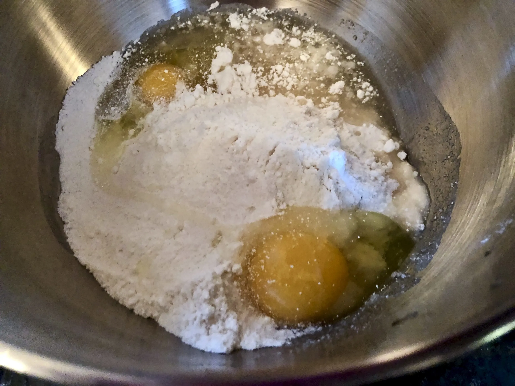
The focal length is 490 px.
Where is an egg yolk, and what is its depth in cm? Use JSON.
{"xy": [296, 276], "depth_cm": 18.9}
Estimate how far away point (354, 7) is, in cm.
26.3
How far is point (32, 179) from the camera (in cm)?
20.8
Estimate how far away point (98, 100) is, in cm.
23.6
